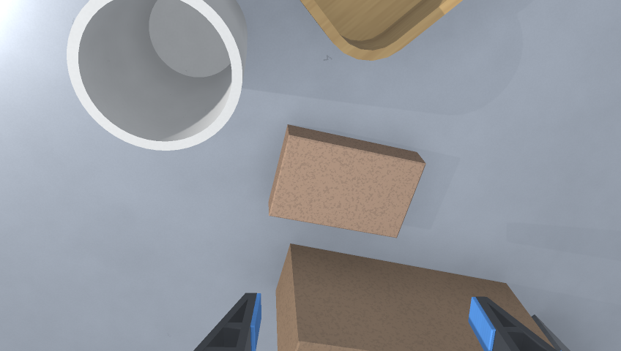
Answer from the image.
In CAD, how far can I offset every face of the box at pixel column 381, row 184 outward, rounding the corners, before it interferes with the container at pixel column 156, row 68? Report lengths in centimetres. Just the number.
4

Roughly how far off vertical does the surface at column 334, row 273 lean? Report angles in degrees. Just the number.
0

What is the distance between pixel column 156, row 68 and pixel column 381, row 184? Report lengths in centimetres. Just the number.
13

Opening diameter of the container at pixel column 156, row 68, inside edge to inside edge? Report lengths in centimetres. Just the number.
5

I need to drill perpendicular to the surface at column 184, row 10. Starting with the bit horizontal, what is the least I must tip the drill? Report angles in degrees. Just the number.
90

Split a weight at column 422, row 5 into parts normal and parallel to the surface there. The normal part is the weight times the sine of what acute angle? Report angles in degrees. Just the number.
0

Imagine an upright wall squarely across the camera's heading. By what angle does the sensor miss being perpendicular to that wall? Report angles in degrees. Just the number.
26

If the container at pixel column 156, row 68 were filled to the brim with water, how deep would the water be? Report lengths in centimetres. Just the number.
8

